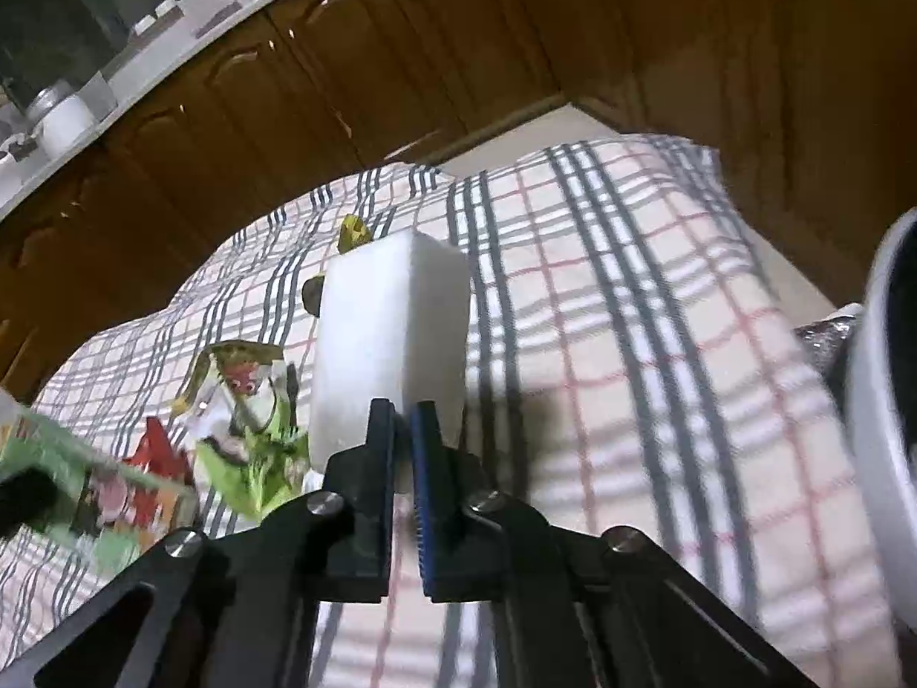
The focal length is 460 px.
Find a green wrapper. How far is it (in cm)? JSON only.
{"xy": [254, 438], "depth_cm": 20.8}
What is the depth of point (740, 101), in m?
0.531
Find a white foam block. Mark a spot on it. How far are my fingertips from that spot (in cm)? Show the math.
Where the fingertips would meet: pixel (399, 421), depth ≈ 12.9 cm
White foam block: pixel (387, 342), depth ≈ 13.2 cm
Forward = object depth − fingertip depth = 13.2 − 12.9 = 0.3 cm
Right of the fingertips ≈ -0.3 cm
Down from the fingertips ≈ -2.3 cm
Straight-line distance = √(forward² + right² + down²) = √(0.3² + (-0.3)² + (-2.3)²) = 2.3 cm
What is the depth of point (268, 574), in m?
0.060
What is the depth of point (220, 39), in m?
1.147
